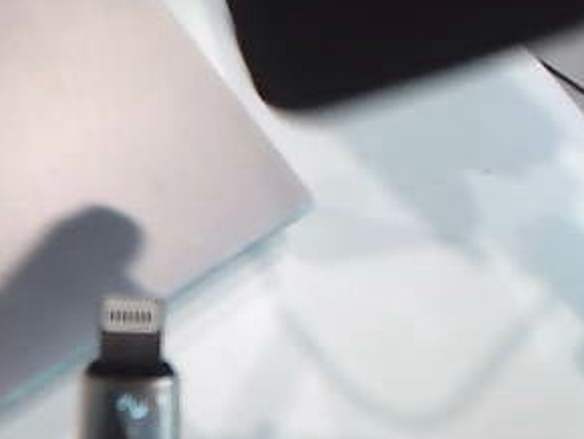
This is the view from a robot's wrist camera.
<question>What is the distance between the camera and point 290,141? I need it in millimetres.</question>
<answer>381 mm</answer>
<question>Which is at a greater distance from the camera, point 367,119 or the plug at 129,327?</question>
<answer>point 367,119</answer>
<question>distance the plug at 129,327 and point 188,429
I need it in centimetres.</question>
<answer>20.6 cm</answer>
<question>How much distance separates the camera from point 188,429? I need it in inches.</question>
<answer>11.8 in</answer>
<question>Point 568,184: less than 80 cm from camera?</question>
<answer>yes</answer>
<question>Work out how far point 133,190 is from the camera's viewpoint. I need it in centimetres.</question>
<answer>31.0 cm</answer>
